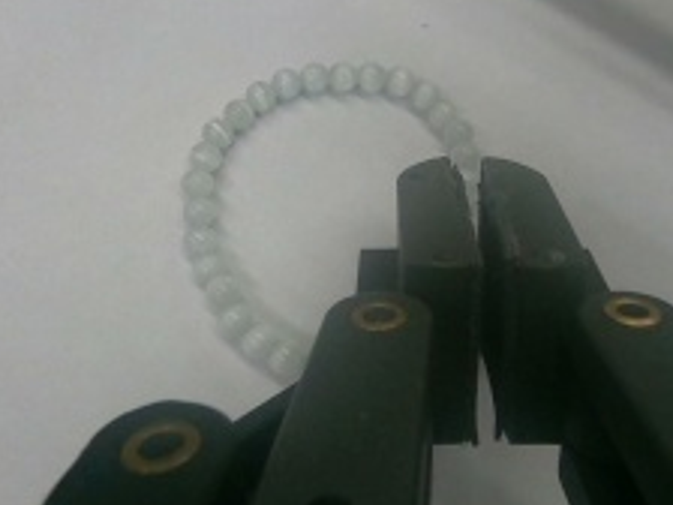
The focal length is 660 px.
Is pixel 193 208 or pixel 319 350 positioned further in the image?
pixel 193 208

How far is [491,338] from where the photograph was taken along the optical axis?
0.084 meters

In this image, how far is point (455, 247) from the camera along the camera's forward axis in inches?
3.25

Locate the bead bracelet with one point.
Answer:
(280, 211)

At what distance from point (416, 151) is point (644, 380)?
0.075 meters

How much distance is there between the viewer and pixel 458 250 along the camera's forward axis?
0.082 metres

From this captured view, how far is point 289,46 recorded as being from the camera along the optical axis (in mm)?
138

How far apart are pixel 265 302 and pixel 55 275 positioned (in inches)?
1.52

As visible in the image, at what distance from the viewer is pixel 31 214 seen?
129mm

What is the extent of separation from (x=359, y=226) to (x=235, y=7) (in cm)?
5.9

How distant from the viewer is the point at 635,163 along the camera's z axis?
0.120 metres

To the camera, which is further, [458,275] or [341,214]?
[341,214]

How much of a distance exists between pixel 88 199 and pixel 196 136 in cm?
2.3

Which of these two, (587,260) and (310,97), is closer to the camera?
(587,260)

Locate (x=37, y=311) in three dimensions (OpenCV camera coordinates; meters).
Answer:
(-0.052, 0.010, 0.122)

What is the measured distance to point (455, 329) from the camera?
0.265 ft

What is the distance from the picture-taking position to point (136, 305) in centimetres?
12.1

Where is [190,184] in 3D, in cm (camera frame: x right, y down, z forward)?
(-2.7, -1.3, 12.8)
